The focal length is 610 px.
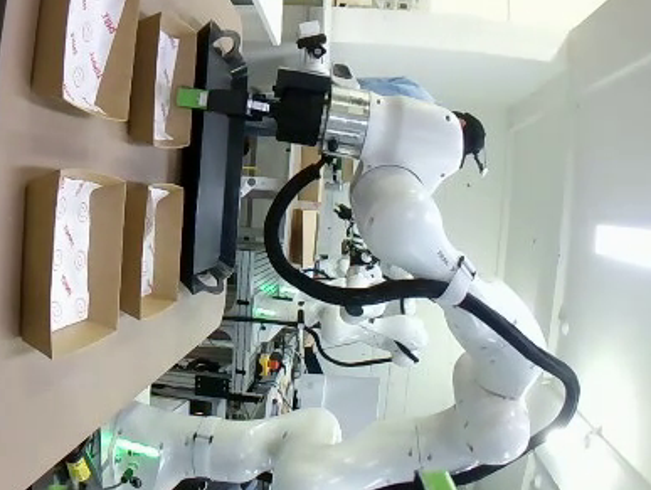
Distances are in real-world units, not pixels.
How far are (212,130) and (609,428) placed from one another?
3.046 m

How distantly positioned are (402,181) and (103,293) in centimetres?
36.8

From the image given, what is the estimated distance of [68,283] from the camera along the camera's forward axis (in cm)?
49.8

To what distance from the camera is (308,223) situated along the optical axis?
2678mm

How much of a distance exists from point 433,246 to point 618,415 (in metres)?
2.918

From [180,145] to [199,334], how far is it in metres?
0.350

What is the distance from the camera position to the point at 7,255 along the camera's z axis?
15.65 inches

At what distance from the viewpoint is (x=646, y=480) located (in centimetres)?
260.0

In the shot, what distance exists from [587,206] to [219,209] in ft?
10.756

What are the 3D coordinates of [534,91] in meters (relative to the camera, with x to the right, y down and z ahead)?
(1.696, -1.245, 4.645)

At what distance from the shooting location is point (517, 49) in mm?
4225

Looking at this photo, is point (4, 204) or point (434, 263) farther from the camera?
point (434, 263)

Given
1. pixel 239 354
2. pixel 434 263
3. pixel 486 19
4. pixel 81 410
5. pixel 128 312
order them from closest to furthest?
pixel 81 410, pixel 128 312, pixel 434 263, pixel 239 354, pixel 486 19

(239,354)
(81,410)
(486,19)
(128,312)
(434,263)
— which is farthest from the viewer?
(486,19)

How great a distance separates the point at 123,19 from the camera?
0.537 meters

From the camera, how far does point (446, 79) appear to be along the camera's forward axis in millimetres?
4692

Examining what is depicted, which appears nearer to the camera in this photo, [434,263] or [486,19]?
[434,263]

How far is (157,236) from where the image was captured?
712mm

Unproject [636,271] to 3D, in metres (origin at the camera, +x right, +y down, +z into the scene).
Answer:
(1.719, 0.121, 3.059)

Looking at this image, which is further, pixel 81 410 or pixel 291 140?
pixel 291 140

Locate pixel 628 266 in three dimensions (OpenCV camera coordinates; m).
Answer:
(1.717, 0.098, 3.159)

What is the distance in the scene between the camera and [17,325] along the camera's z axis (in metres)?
0.417

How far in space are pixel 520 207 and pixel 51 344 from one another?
4.847m
